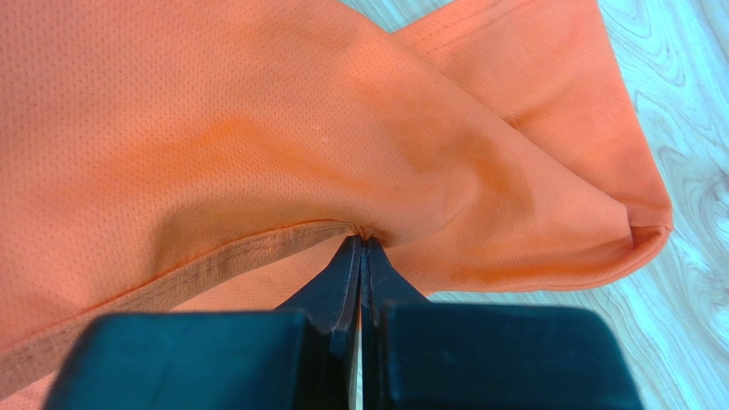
Which one is closer to the lens, the cloth at x=257, y=128 or the point at x=568, y=85, in this image? The cloth at x=257, y=128.
What is the direct line distance between the cloth at x=257, y=128 and the point at x=339, y=163? Report lengths in mm. 32 millimetres.
Let me know the depth of the point at x=625, y=379. Report lengths in mm. 30 millimetres.
Distance from camera to the point at x=339, y=163: does it exceed 300 millimetres? (yes/no) No.
Given the point at x=428, y=205 and the point at x=593, y=247, return the one closer to the camera. The point at x=428, y=205.
Which one's further back, the point at x=104, y=368 or the point at x=667, y=56? The point at x=667, y=56.
Give me the direct distance from the point at x=667, y=56 to the point at x=625, y=379. Report lengths in mm. 212 millimetres.
